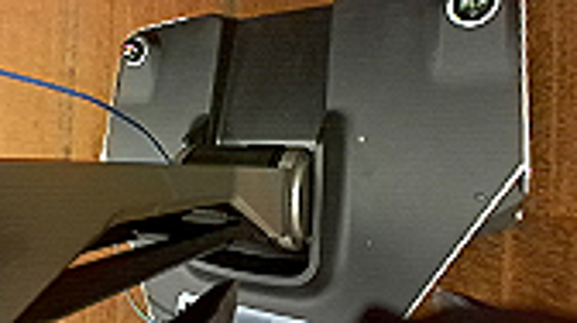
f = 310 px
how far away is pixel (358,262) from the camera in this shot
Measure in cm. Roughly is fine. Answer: I'd say 37 cm.
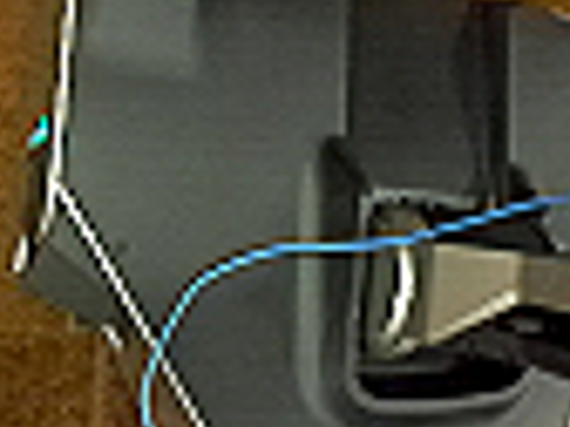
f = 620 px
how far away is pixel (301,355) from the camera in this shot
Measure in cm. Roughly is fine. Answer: I'd say 50 cm.
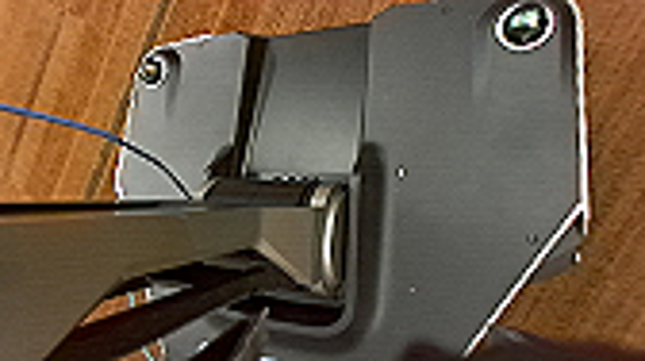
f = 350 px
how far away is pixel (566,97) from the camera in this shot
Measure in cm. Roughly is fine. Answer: I'd say 35 cm.
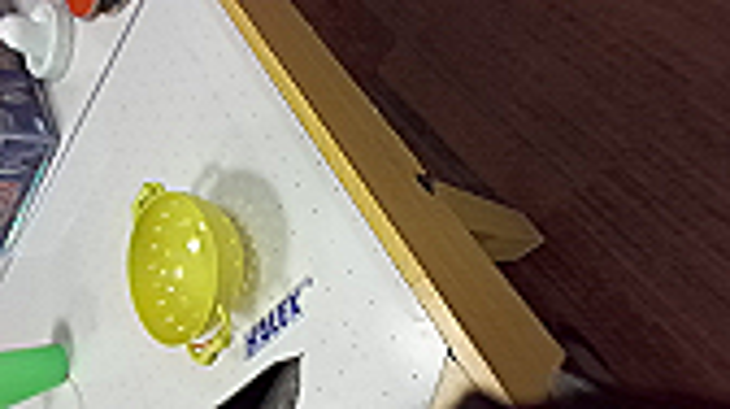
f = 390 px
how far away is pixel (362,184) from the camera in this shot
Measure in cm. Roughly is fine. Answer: I'd say 25 cm.
